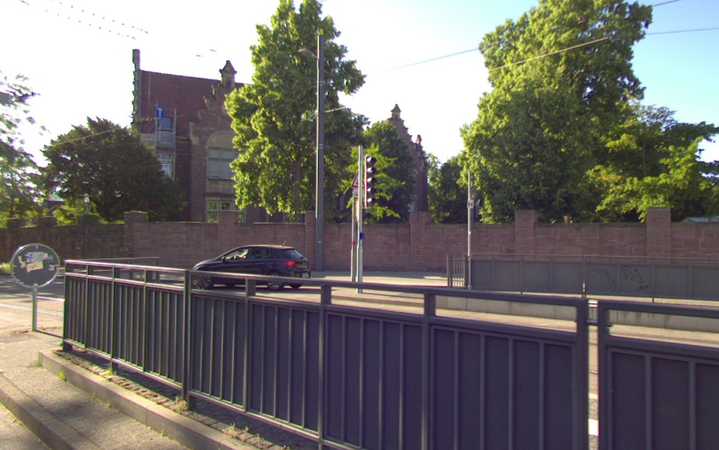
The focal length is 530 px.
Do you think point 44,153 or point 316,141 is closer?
point 316,141

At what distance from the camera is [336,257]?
2437 cm

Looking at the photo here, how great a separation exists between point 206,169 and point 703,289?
44.0m

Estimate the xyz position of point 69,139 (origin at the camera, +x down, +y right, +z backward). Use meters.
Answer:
(-5.45, -19.13, -35.77)

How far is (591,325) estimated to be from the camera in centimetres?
987

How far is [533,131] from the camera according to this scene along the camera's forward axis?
23.5m

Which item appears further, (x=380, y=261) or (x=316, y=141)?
(x=316, y=141)

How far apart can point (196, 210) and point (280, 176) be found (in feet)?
57.9

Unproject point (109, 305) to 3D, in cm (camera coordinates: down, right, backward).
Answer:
(195, -616, -1331)

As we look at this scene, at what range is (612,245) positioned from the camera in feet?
65.3

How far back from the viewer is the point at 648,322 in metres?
9.67

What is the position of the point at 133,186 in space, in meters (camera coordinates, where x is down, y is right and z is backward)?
(-2.49, -15.11, -36.15)

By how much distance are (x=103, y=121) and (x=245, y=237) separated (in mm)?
20681

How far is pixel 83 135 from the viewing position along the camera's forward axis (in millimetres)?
37033

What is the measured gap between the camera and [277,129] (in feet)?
94.8

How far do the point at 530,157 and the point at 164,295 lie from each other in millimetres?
16622

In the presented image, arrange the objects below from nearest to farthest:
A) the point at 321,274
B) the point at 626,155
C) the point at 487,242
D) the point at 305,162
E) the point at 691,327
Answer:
the point at 691,327
the point at 321,274
the point at 487,242
the point at 626,155
the point at 305,162

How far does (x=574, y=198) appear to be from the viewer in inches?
929

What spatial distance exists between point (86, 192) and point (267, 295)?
2513cm

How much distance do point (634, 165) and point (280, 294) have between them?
22.7 metres

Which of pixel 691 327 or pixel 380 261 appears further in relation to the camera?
pixel 380 261

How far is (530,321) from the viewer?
10429 millimetres

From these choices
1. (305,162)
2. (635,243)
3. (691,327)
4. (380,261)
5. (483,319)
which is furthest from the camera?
(305,162)
